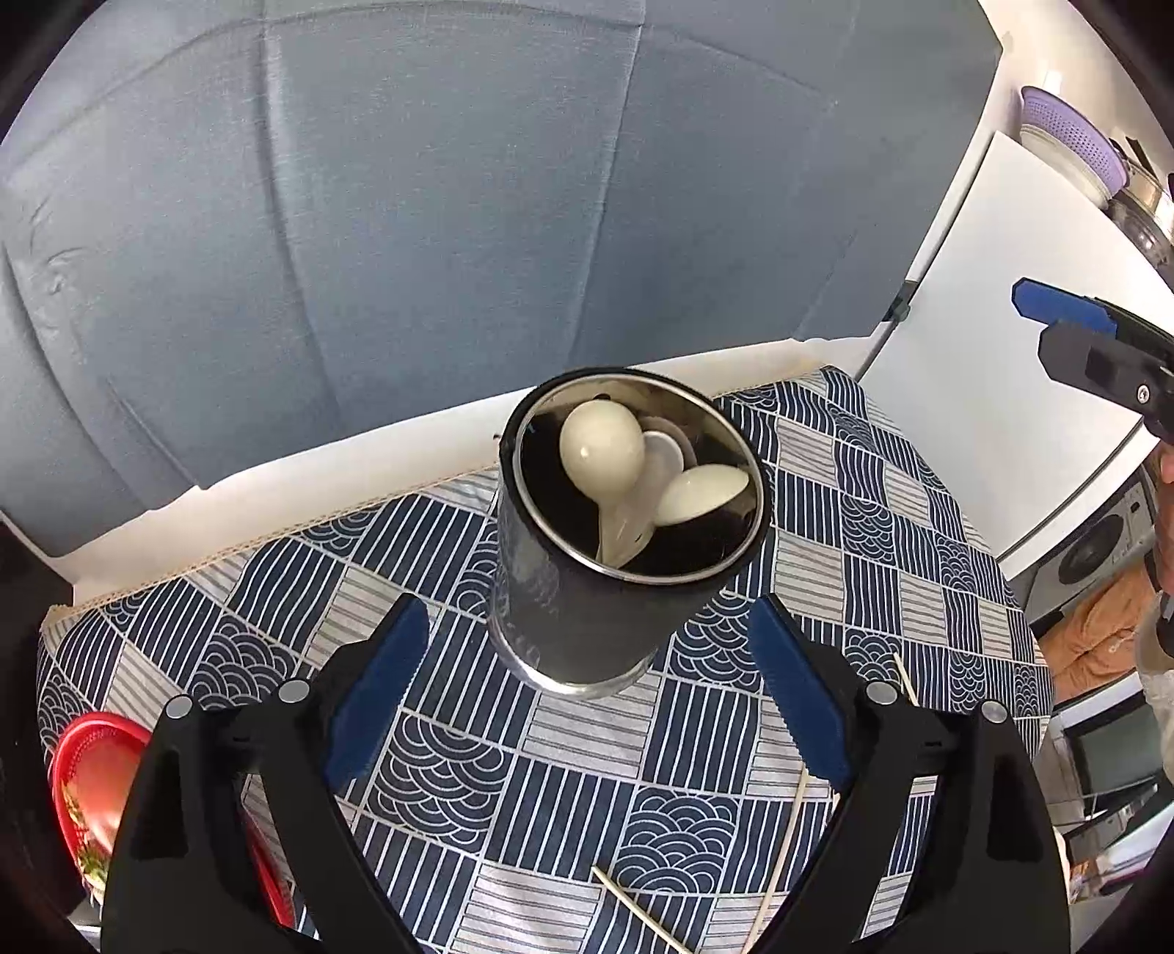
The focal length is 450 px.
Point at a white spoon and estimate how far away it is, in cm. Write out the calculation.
Location: (703, 488)
Edges: (656, 509), (742, 471)
Span in the image = √((742 − 656)² + (509 − 471)²) = 94 px
Physical span ≈ 4.1 cm
Depth = focal length × physical span / span in the image = 450 × 4.1 / 94 = 19.6 cm
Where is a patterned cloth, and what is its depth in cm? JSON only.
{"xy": [499, 789], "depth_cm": 21.4}
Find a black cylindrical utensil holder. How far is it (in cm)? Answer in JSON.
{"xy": [580, 627], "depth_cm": 17.2}
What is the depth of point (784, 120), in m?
0.251
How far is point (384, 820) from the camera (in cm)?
18.5
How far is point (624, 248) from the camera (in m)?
0.309
